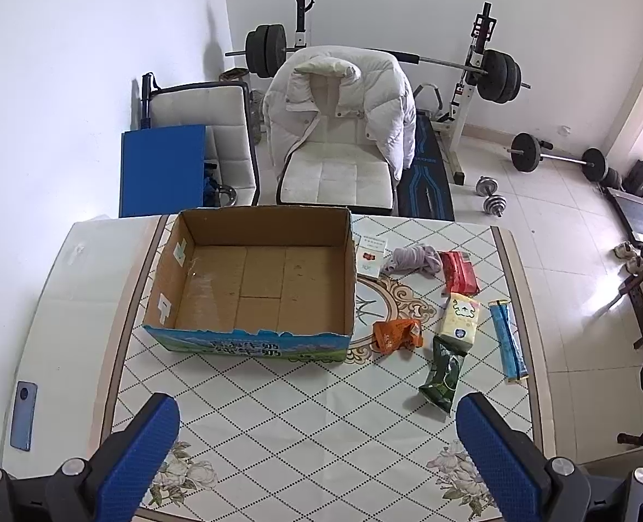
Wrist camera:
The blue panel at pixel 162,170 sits 1.017 m from the camera.
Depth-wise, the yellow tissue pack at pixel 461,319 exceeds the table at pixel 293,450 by 0.089 m.
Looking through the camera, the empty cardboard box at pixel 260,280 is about 0.647 m away.
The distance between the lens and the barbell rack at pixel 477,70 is 1.526 m.
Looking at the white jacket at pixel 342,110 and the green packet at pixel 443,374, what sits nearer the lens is the green packet.
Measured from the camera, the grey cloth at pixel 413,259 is 0.645 m away.
